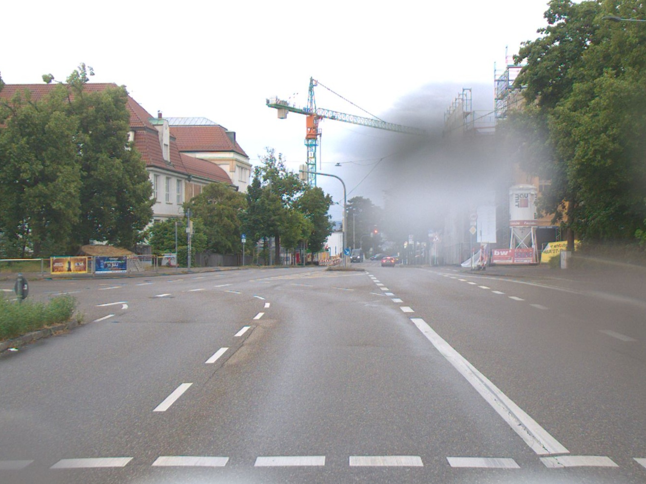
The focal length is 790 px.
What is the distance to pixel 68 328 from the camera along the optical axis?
48.6 feet

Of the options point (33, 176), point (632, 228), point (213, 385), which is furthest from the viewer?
point (33, 176)

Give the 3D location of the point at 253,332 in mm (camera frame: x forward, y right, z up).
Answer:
(13733, -1192, -1504)

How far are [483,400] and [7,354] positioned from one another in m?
7.41

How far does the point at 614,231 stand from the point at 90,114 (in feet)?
115

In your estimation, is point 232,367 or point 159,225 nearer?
point 232,367

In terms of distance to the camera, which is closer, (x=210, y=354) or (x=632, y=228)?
(x=210, y=354)

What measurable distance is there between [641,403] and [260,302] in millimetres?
14117

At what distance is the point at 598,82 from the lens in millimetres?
33399

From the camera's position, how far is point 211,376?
9.27 metres

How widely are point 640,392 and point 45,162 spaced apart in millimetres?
44691

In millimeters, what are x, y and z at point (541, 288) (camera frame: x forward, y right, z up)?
(26811, 7523, -1530)

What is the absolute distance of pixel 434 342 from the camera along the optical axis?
12.3 meters

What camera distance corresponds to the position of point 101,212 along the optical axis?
55.8m

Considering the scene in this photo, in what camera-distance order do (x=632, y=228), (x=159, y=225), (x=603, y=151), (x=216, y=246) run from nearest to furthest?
(x=603, y=151), (x=632, y=228), (x=159, y=225), (x=216, y=246)

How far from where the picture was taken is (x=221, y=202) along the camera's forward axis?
263 feet

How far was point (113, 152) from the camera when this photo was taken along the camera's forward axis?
2281 inches

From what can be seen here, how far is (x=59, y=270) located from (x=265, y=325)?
97.8ft

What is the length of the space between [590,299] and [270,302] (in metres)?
8.82

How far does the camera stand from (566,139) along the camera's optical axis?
3550cm

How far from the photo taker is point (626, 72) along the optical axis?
35.0 m

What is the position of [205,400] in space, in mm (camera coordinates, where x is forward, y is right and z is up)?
(7774, -1144, -1476)

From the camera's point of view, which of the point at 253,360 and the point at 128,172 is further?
the point at 128,172
